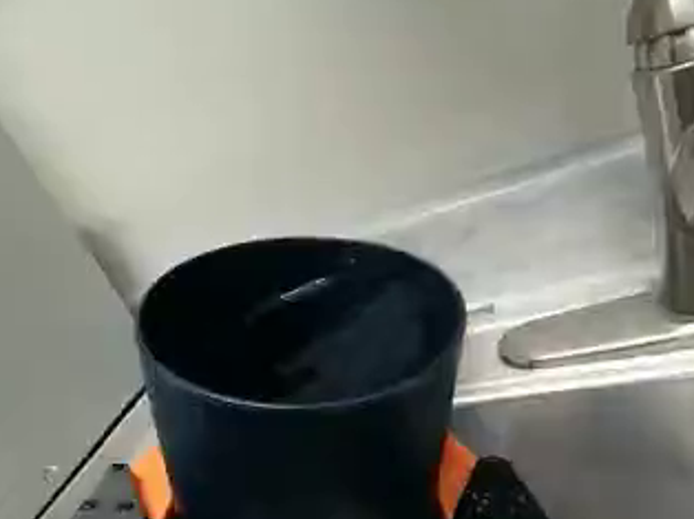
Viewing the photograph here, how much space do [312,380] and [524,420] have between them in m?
0.26

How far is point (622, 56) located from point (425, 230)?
0.571 feet

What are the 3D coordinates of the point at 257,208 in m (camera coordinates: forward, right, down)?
(0.504, -0.086, -0.046)

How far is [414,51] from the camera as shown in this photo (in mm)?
421

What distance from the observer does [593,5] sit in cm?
38.3

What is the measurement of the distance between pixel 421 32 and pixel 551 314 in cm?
22.6

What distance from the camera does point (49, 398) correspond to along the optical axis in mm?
420

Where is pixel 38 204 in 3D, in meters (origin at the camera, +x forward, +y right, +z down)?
(0.470, -0.281, -0.050)

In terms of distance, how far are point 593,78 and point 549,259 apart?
0.13 metres

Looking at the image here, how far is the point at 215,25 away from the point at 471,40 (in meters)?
0.20

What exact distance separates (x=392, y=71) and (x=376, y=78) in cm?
1.3

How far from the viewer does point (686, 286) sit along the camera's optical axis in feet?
1.07

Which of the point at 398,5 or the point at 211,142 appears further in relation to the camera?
the point at 211,142

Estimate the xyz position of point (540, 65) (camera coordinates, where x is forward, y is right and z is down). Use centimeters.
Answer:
(40.4, 13.2, -13.2)

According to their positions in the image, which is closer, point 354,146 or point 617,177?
point 617,177

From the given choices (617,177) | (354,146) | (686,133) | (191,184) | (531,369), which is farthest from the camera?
(191,184)

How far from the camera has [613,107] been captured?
40.4 centimetres

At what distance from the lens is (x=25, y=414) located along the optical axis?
397 mm

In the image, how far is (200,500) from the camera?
9.4cm

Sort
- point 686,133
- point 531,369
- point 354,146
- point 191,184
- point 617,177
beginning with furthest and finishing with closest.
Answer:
1. point 191,184
2. point 354,146
3. point 617,177
4. point 531,369
5. point 686,133

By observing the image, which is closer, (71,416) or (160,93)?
(71,416)

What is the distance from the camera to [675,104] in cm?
29.3

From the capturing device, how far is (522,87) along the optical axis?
1.353 feet
